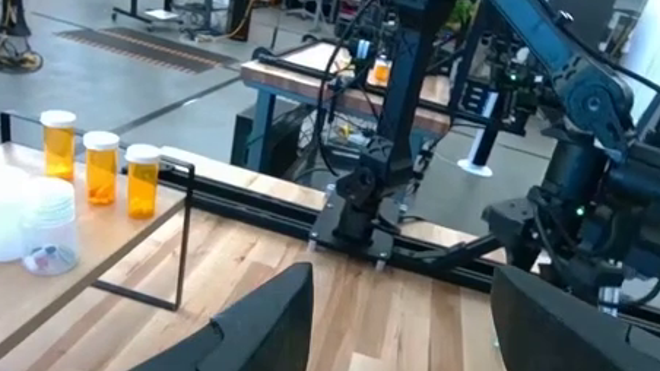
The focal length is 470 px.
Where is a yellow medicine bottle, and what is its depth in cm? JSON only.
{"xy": [100, 142], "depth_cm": 39.9}
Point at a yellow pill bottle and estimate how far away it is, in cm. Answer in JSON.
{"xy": [142, 155], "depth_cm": 39.9}
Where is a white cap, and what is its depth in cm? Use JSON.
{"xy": [54, 119], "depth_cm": 41.9}
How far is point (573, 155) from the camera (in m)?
0.525
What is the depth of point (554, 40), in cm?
51.2
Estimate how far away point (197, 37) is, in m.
5.330
